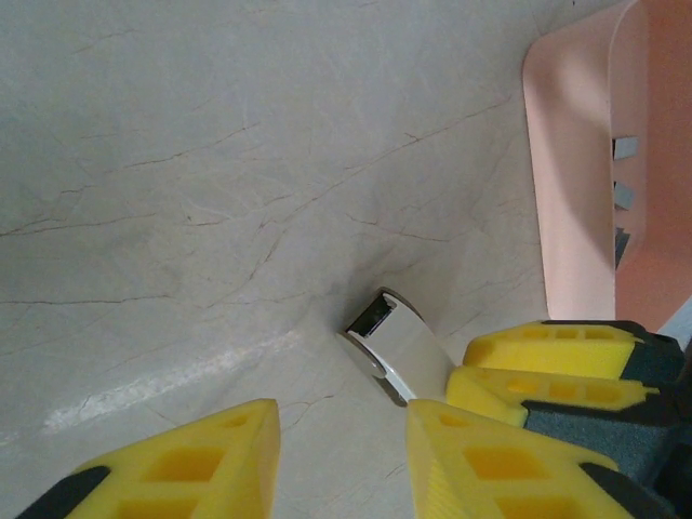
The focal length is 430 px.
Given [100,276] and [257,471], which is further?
[100,276]

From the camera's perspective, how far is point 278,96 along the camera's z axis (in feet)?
0.465

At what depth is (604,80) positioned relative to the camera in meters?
0.173

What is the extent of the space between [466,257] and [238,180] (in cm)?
12.1

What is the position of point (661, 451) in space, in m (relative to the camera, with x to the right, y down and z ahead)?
(0.086, 0.051, 0.113)

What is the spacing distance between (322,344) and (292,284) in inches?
1.21

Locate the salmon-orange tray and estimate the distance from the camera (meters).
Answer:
(573,162), 0.201 meters

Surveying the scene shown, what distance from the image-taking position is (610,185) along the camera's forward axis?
18.8 centimetres

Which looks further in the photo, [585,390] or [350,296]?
[350,296]

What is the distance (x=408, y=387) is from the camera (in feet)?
0.520

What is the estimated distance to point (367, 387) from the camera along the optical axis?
19.3 cm

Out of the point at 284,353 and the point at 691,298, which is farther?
the point at 691,298

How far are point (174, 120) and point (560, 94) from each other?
168 mm

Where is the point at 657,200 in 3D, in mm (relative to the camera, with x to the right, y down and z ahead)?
(219, -41, 289)

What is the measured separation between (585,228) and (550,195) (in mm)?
24

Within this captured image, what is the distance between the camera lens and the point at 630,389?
0.425 ft

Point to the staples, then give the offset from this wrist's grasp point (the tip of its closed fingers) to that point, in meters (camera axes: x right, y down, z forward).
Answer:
[625, 146], offset (0.173, -0.105, 0.163)

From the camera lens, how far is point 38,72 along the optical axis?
0.352 feet

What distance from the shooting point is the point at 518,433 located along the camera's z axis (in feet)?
0.238
